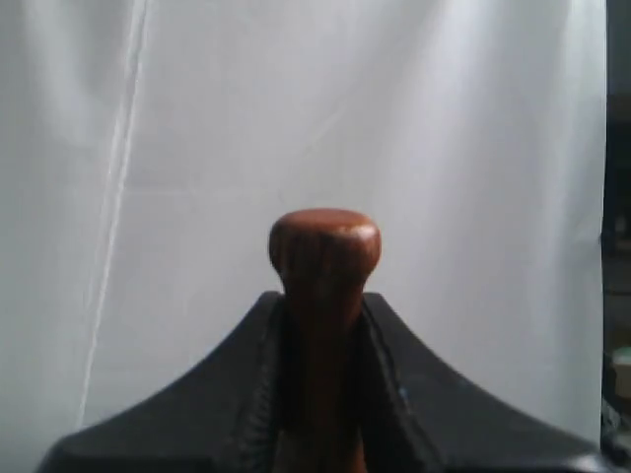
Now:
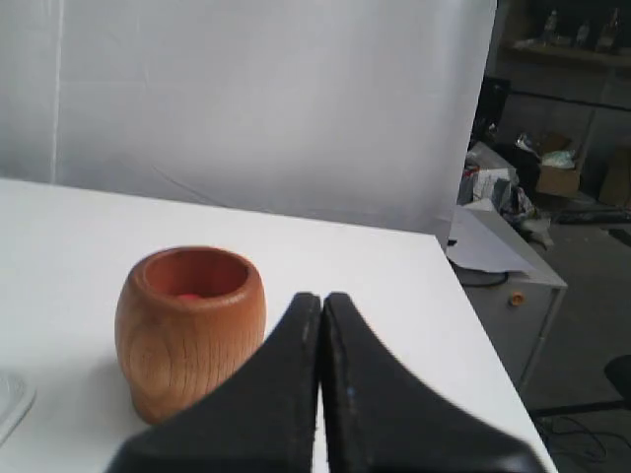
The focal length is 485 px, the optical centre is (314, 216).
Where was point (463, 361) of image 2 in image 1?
out of view
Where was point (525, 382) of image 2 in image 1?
out of view
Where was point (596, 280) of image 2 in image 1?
out of view
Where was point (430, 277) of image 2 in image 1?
out of view
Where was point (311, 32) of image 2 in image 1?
hidden
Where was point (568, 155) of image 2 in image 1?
out of view
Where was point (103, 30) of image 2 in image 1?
[147, 318]
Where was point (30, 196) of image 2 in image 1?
out of view
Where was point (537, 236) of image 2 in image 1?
out of view
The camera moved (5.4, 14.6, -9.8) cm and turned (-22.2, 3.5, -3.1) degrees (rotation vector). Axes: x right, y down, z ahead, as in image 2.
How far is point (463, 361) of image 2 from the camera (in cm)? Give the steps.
Match in image 1: out of view, so can't triangulate
Estimated depth ≈ 46.9 cm
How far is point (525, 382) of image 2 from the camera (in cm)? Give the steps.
Match in image 1: out of view, so can't triangulate
Estimated depth ≈ 110.1 cm
